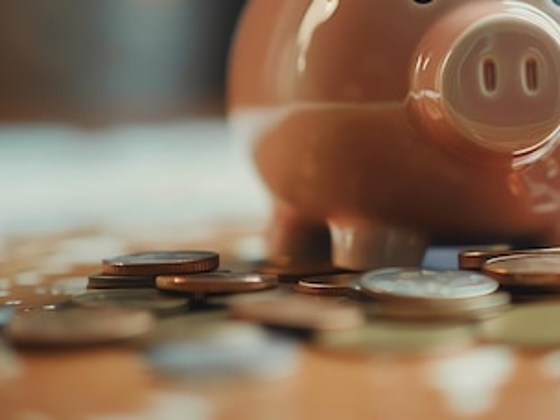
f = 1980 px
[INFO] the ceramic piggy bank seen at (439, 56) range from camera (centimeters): 33
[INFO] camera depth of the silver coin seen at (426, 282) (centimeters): 31
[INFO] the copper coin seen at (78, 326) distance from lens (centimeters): 29
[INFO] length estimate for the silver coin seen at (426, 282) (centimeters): 2
